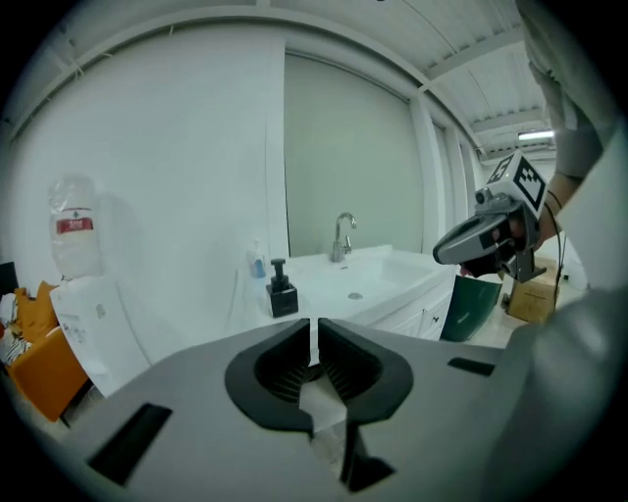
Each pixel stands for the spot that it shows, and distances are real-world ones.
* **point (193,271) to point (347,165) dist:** 117.5cm
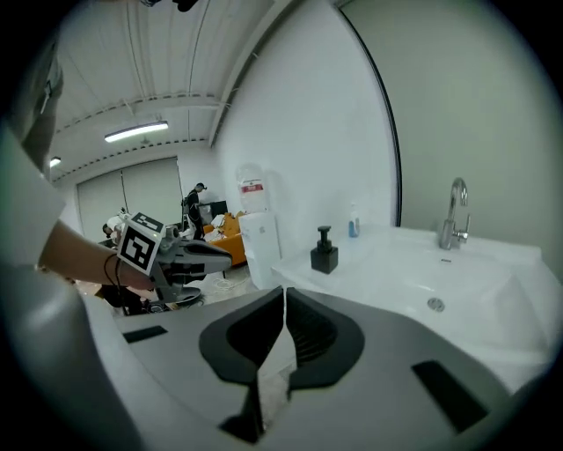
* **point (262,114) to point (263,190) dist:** 81.2cm
